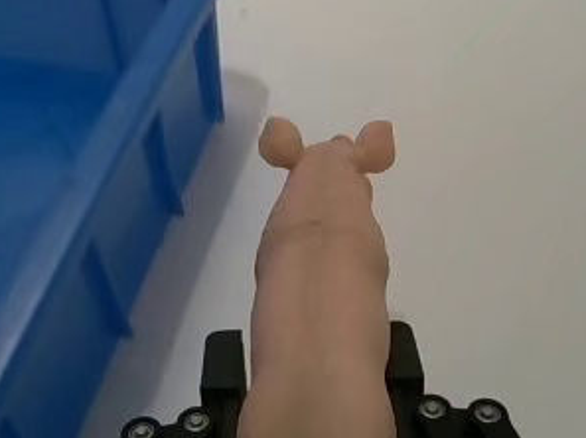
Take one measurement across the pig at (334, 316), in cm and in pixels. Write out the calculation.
Actual size ≈ 2.7 cm
Endpoints: (251, 316), (389, 316)
Size in the image = 389 - 251 = 138 px
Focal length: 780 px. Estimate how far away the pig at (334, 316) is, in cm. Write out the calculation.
Distance from the camera = focal length × actual size / size in the image = 780 × 2.7 / 138 = 15.3 cm
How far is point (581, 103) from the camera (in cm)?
29.7
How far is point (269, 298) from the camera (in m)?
0.15
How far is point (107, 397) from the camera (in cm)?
21.8
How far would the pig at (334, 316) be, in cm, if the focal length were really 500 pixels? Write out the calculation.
Distance from the camera = focal length × actual size / size in the image = 500 × 2.7 / 138 = 9.8 cm
